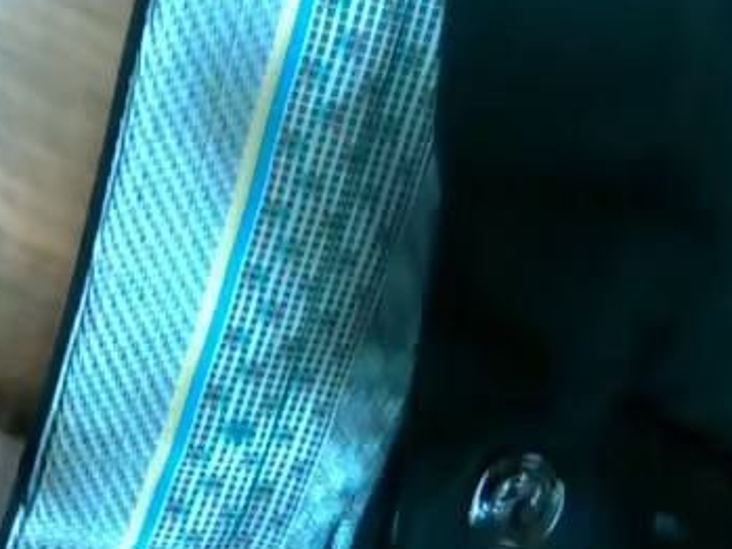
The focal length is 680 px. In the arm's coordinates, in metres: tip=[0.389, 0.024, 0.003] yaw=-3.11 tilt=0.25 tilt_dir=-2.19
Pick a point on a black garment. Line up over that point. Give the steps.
Black garment: at (699, 91)
Going straight down, the gripper lands at: (276, 399)
Offset right in the picture ~ 0.066 m
Offset up in the picture ~ 0.044 m
Picture right, in the arm's axes = (cos(yaw), sin(yaw)) = (cos(-3.11), sin(-3.11)) = (-1.000, -0.032)
Picture up, in the arm's axes = (-sin(yaw), cos(yaw)) = (0.032, -1.000)
Move = offset right * picture right + offset up * picture up = 0.066 * (-1.000, -0.032) + 0.044 * (0.032, -1.000) = (-0.065, -0.046) m
Target = tip + move = (0.389, 0.024) + (-0.065, -0.046) = (0.324, -0.022) m
Length of the move = sqrt((-0.065)**2 + (-0.046)**2) = 0.080 m
Already lined up (within 0.02 m)? 0.080 >= 0.02, so no
